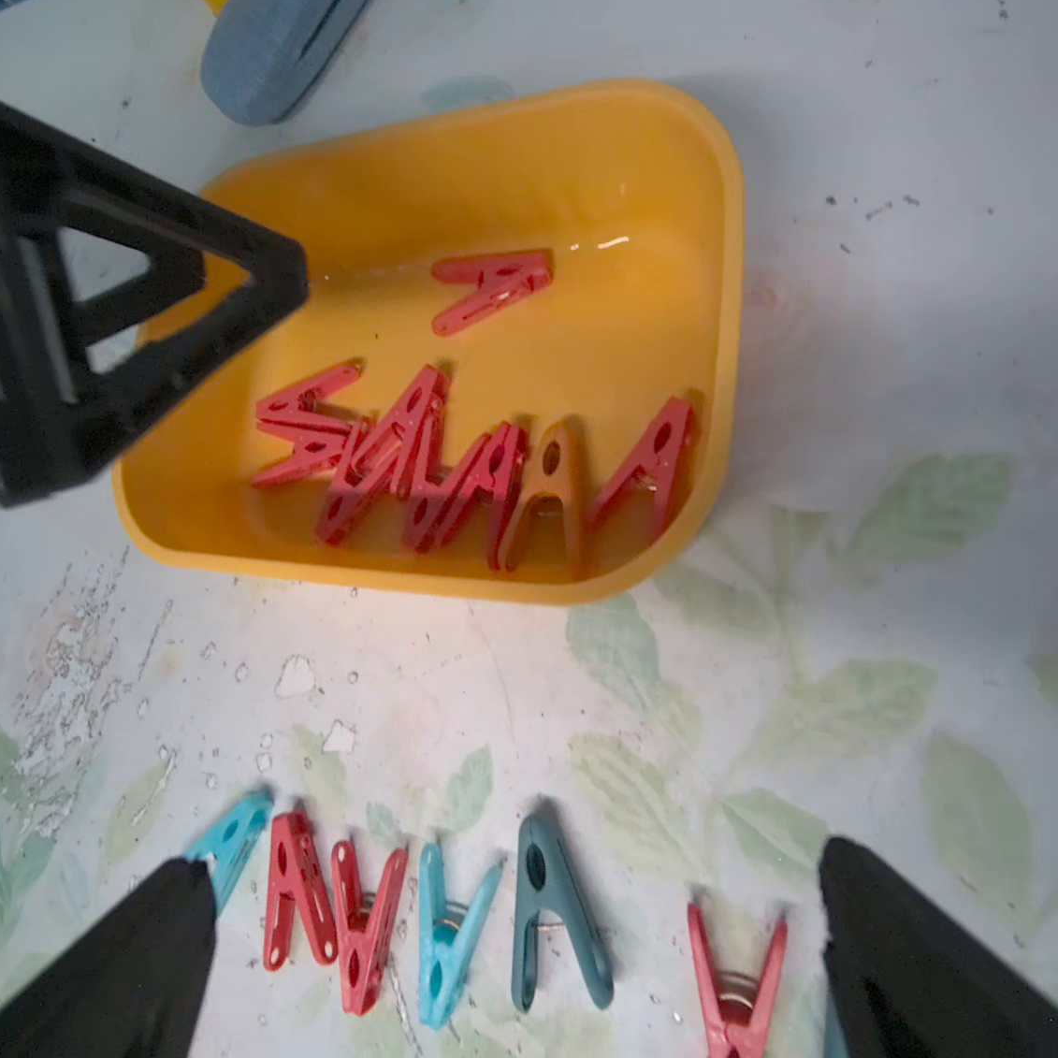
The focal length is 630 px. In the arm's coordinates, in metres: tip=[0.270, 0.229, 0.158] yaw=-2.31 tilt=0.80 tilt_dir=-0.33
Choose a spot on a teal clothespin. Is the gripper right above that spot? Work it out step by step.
Teal clothespin: at (448, 943)
Going straight down, the gripper lands at: (655, 770)
Offset right in the picture ≈ -0.077 m
Offset up in the picture ≈ -0.059 m
Picture right, in the arm's axes = (cos(yaw), sin(yaw)) = (cos(-2.31), sin(-2.31)) = (-0.674, -0.739)
Picture up, in the arm's axes = (-sin(yaw), cos(yaw)) = (0.739, -0.674)
Move = offset right · picture right + offset up · picture up = -0.077 · (-0.674, -0.739) + (-0.059) · (0.739, -0.674) = (0.008, 0.097) m
Target = tip + move = (0.270, 0.229) + (0.008, 0.097) = (0.278, 0.326) m
Distance to move = √(0.008² + 0.097²) = 0.097 m
Lined up (within 0.02 m)? 0.097 ≥ 0.02, so no
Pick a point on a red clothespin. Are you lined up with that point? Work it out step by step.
Red clothespin: at (723, 1024)
Going straight down, the gripper lands at: (655, 770)
Offset right in the picture ≈ 0.019 m
Offset up in the picture ≈ -0.068 m
Picture right, in the arm's axes = (cos(yaw), sin(yaw)) = (cos(-2.31), sin(-2.31)) = (-0.674, -0.739)
Picture up, in the arm's axes = (-sin(yaw), cos(yaw)) = (0.739, -0.674)
Move = offset right · picture right + offset up · picture up = 0.019 · (-0.674, -0.739) + (-0.068) · (0.739, -0.674) = (-0.063, 0.032) m
Target = tip + move = (0.270, 0.229) + (-0.063, 0.032) = (0.207, 0.261) m
Distance to move = √((-0.063)² + 0.032²) = 0.071 m
Lined up (within 0.02 m)? 0.071 ≥ 0.02, so no
